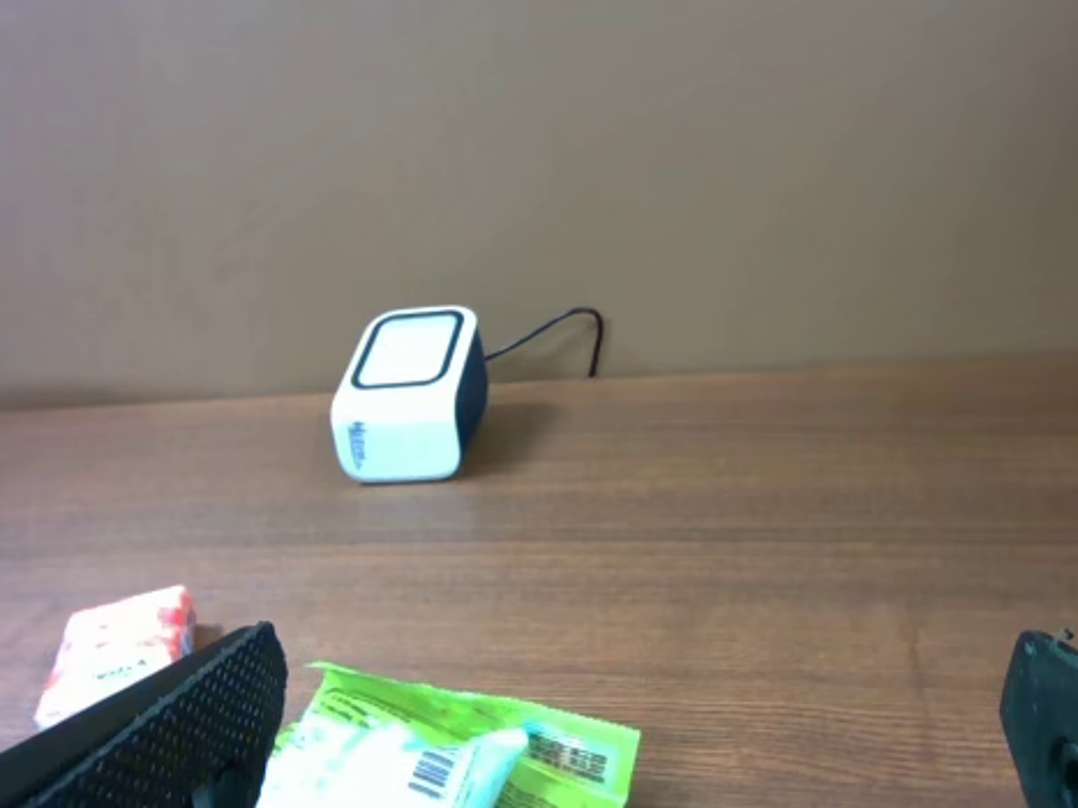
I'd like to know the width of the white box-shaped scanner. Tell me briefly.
It measures about 103 mm.
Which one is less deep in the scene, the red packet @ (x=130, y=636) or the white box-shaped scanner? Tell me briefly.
Closer: the red packet
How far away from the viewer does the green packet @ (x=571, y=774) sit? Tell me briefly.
Looks like 265 mm.
